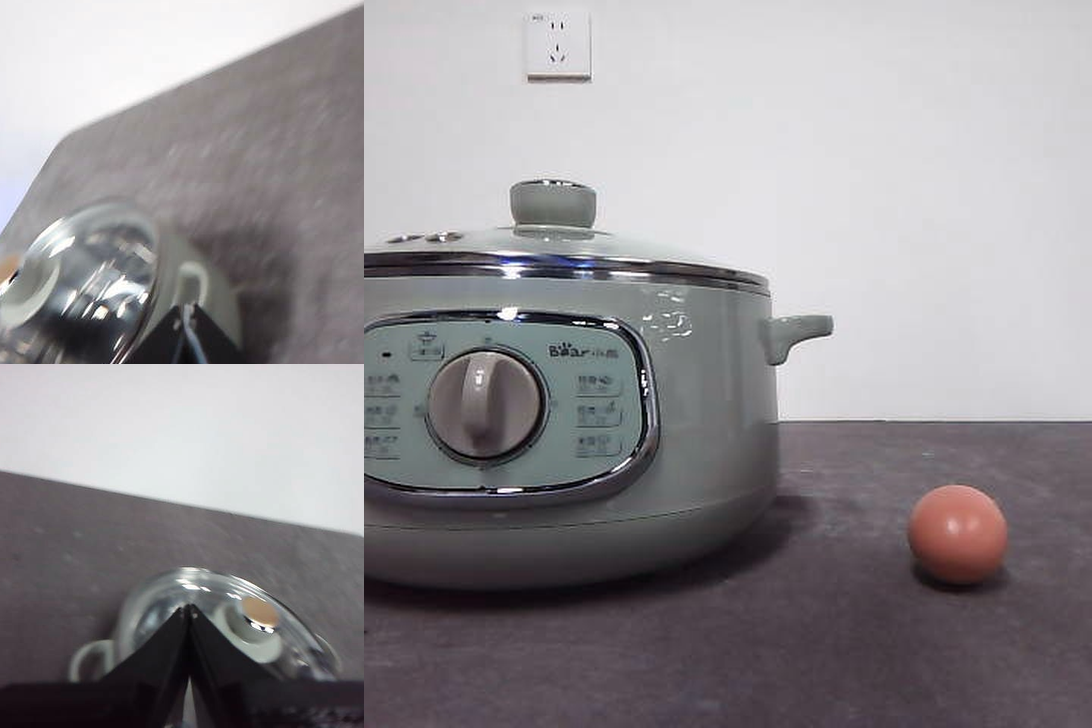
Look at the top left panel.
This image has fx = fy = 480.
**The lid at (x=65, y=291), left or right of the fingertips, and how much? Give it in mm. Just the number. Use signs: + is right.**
-122

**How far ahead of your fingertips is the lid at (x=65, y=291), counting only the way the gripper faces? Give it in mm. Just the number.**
320

